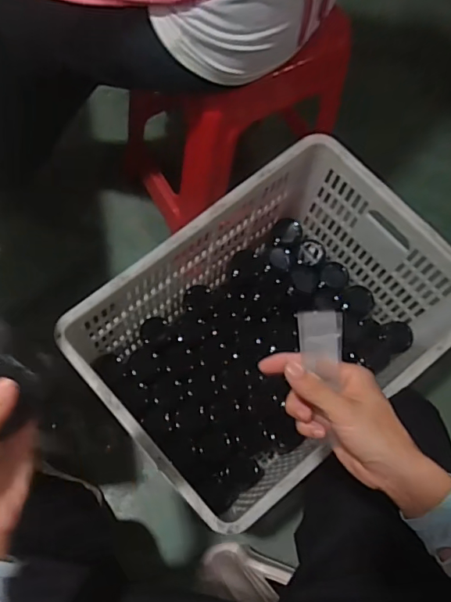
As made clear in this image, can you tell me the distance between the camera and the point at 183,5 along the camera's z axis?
0.66 metres

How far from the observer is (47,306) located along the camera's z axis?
45.50 inches

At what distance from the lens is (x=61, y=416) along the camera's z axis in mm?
988

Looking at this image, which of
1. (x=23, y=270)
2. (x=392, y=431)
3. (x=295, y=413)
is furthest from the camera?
(x=23, y=270)

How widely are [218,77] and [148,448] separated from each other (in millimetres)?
536

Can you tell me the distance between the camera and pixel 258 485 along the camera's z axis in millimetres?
874

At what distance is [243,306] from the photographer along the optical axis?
3.425ft

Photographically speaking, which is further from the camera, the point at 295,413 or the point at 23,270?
the point at 23,270

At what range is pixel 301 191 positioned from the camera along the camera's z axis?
1007 millimetres

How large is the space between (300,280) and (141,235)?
39.2 centimetres

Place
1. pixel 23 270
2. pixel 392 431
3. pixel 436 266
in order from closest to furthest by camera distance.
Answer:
1. pixel 392 431
2. pixel 436 266
3. pixel 23 270

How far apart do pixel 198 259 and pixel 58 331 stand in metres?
0.31

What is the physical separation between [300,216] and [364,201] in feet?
0.59

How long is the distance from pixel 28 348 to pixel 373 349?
79.1 cm

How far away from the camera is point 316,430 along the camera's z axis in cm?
39.1

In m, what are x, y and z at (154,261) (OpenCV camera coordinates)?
(-0.119, -0.060, 0.800)

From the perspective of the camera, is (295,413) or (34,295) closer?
(295,413)

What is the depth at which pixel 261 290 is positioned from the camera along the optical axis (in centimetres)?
102.7

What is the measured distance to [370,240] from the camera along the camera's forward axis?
96.1 centimetres

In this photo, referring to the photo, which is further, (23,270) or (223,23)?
(23,270)

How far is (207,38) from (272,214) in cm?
39.4

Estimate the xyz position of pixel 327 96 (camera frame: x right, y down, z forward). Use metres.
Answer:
(0.165, -0.330, 0.889)

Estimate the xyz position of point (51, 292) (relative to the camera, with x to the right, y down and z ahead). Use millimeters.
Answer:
(-424, -16, 1155)
